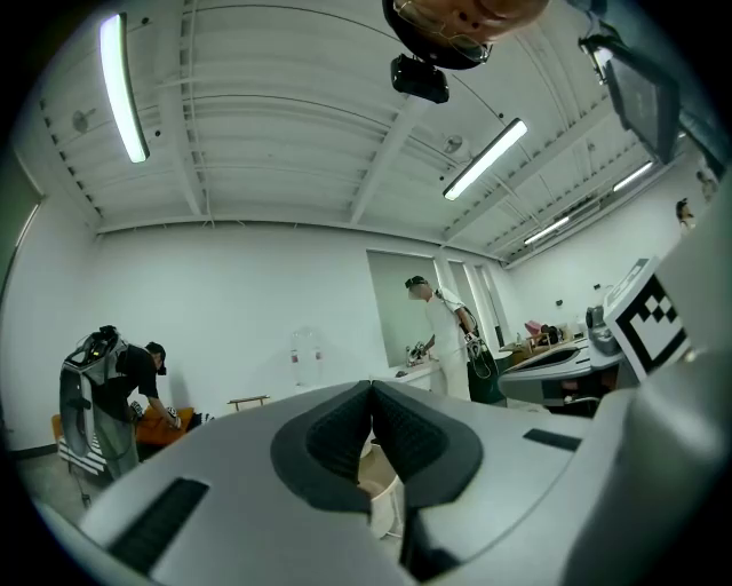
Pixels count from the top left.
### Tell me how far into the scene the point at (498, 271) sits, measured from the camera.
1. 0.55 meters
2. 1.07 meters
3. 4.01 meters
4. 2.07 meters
3

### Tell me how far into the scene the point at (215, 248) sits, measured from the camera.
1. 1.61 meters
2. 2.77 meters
1

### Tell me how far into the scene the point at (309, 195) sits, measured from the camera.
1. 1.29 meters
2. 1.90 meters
2

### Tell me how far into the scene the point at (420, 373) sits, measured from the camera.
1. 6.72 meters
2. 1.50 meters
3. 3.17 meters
2

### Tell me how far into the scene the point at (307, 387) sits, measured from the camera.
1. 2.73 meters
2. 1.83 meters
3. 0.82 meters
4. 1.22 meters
4

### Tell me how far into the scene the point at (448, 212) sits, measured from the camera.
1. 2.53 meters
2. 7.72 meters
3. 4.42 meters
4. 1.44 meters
1

